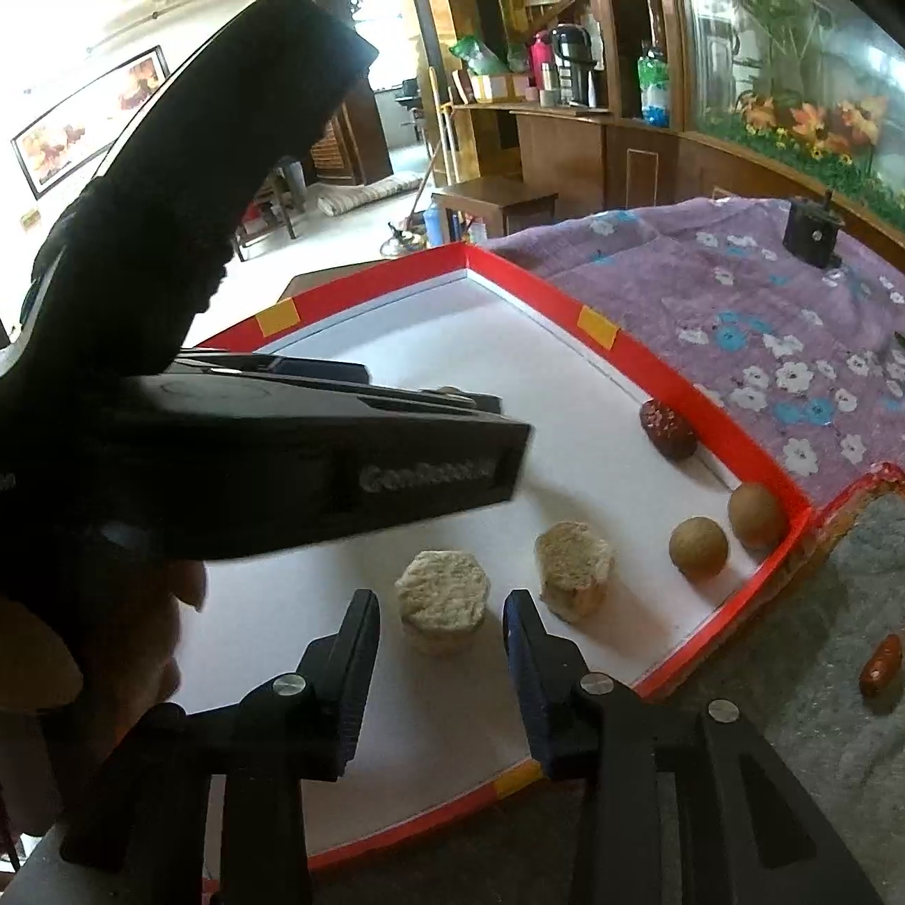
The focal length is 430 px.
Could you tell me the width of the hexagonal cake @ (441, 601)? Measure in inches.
1.0 in
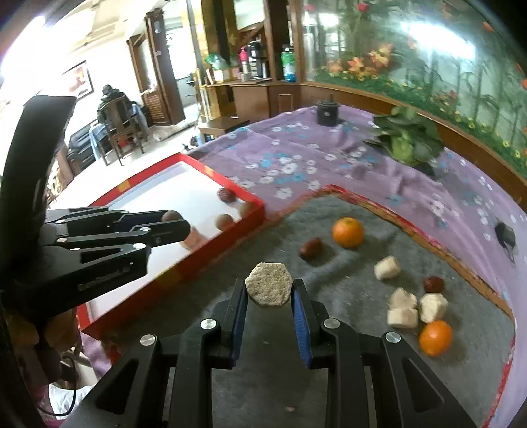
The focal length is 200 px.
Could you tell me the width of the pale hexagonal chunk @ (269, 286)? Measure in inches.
1.0 in
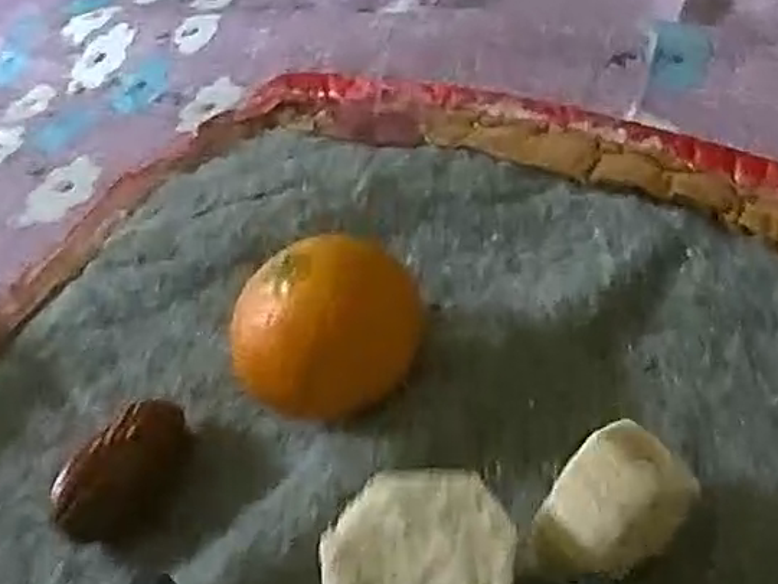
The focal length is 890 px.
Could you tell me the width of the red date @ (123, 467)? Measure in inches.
0.7 in
